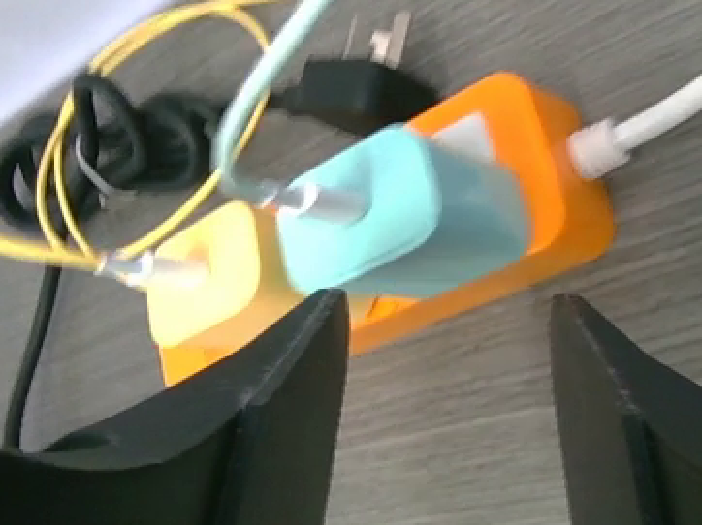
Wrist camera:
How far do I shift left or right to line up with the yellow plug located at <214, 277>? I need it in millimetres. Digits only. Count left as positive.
+56
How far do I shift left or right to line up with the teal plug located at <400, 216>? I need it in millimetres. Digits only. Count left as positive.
+9
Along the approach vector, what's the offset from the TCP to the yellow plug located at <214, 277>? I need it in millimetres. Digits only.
23
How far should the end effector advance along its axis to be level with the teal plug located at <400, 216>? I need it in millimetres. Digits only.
17
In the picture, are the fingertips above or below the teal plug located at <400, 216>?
below
